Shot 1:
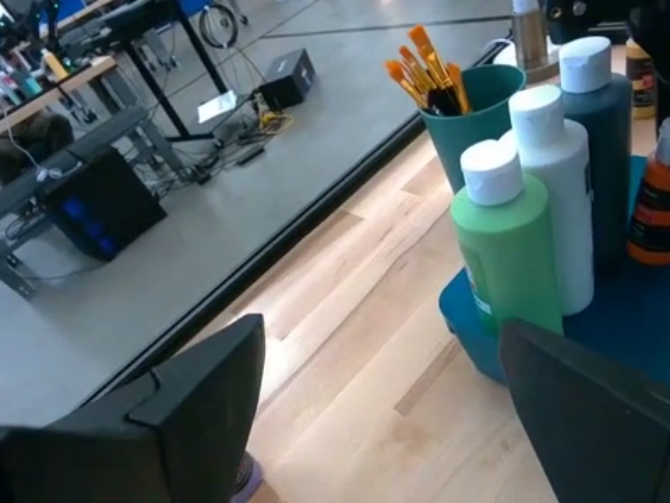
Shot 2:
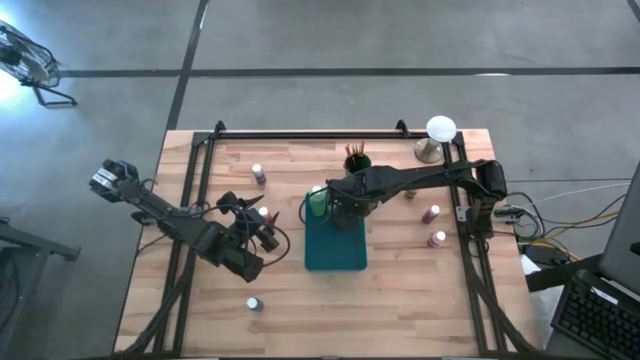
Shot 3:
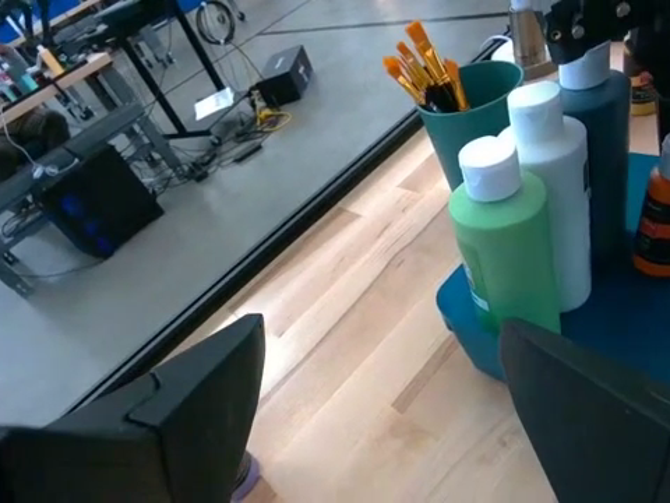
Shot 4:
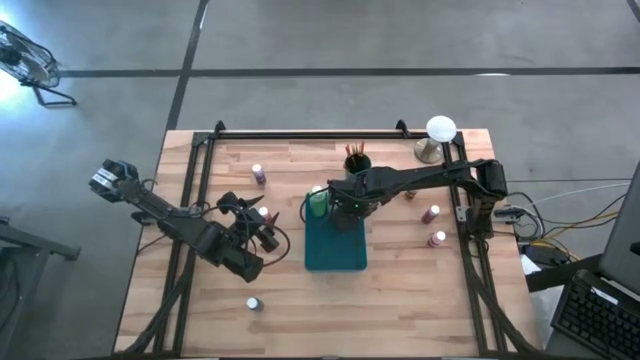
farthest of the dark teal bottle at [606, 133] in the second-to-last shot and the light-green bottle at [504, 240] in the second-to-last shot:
dark teal bottle
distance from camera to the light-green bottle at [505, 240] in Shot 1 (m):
0.220
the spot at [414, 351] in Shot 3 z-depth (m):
0.347
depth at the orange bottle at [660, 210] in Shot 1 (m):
0.275
